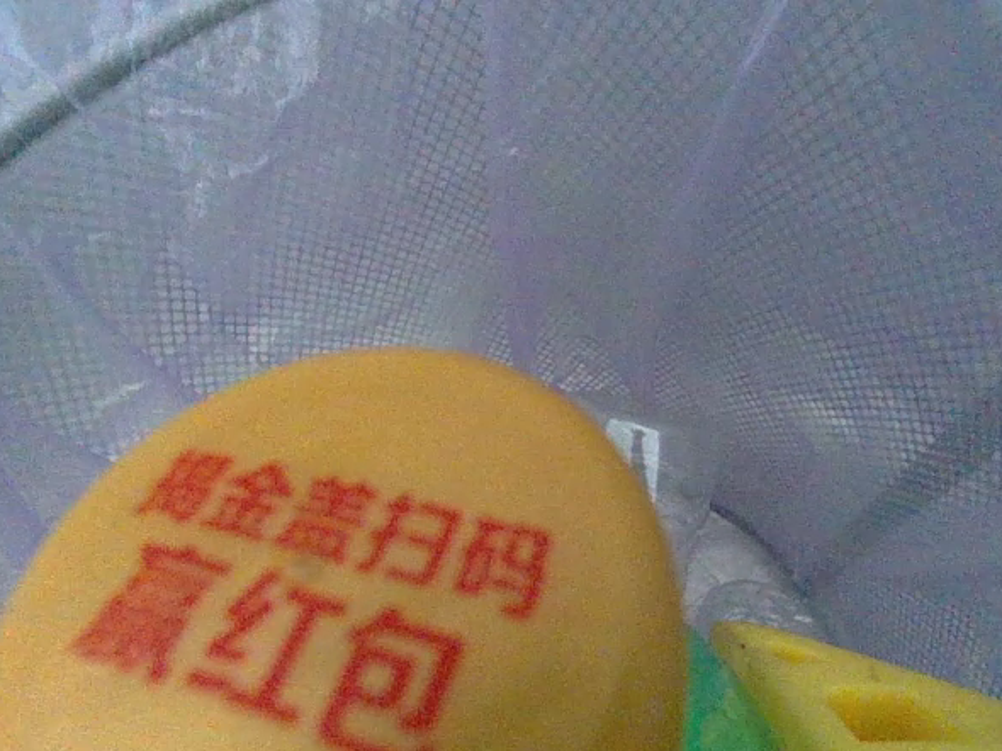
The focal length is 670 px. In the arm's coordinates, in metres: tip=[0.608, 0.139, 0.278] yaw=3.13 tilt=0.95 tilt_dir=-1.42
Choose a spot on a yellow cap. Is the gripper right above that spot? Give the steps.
Yellow cap: at (374, 585)
Spot straight below the gripper: (502, 659)
Gap right in the image ≈ 0.000 m
Gap up in the image ≈ 0.000 m
Image right, in the arm's axes = (cos(yaw), sin(yaw)) = (cos(3.13), sin(3.13)) = (-1.000, 0.012)
Image up, in the arm's axes = (-sin(yaw), cos(yaw)) = (-0.012, -1.000)
Move = gap right × image right + gap up × image up = 0.000 × (-1.000, 0.012) + 0.000 × (-0.012, -1.000) = (0.000, 0.000) m
Target = tip + move = (0.608, 0.139) + (0.000, 0.000) = (0.608, 0.139) m
Length of the move = √(0.000² + 0.000²) = 0.000 m
Lined up (within 0.02 m)? 0.000 < 0.02, so yes
